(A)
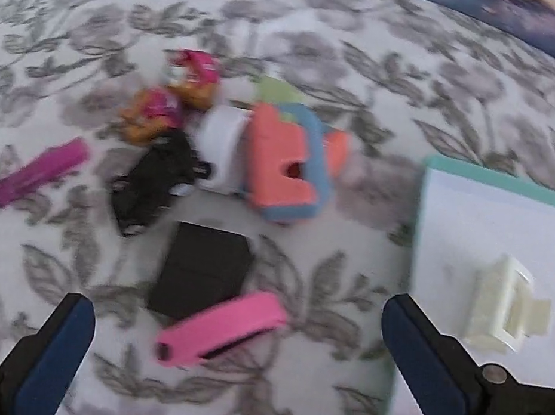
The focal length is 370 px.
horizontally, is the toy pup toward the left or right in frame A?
left
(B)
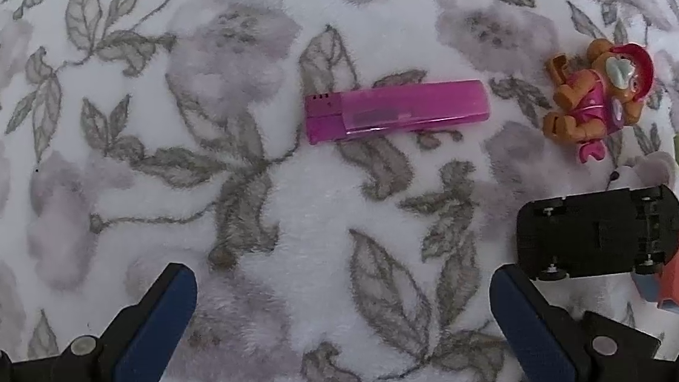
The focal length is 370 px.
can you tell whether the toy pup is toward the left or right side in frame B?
right
